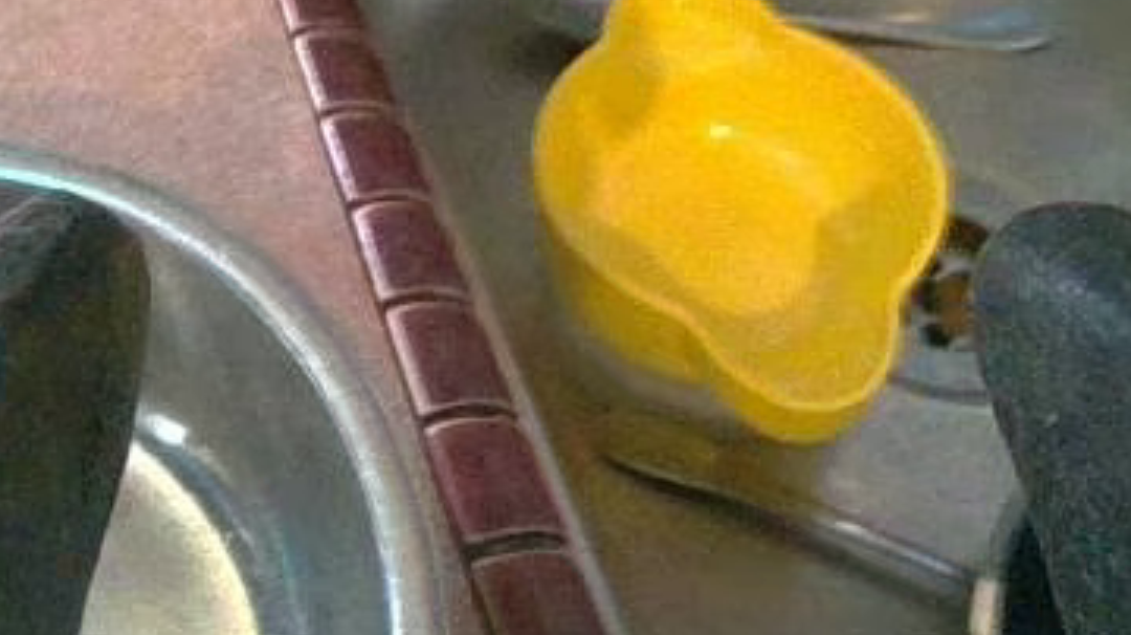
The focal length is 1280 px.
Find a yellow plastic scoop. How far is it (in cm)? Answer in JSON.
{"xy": [746, 187], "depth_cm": 36.7}
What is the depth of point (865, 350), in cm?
29.8
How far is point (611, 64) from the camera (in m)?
0.354
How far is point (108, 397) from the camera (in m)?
0.091
